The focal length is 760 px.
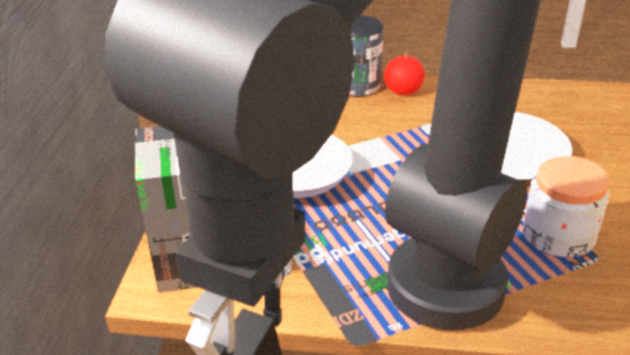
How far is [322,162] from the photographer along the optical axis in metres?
1.070

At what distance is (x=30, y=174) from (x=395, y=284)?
0.520 metres

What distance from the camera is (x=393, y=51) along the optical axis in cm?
276.4

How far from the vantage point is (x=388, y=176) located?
3.459ft

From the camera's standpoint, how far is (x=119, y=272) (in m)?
1.368

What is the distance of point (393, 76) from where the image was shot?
3.939ft

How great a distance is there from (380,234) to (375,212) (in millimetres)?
45

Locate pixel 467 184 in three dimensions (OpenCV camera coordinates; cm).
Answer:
(14.7, 0.7, 74.6)

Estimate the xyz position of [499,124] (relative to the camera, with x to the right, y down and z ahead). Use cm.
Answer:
(17.0, -4.9, 71.7)

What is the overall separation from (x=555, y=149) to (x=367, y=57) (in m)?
0.311

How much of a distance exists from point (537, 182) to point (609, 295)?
14.9 cm

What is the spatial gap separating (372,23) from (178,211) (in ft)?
1.728

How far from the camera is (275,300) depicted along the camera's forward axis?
0.598m

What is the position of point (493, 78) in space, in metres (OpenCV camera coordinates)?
(0.158, -0.088, 0.689)

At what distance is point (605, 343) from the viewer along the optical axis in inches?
31.84

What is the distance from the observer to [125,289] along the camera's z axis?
0.880m

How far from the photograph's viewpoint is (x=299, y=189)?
0.970m
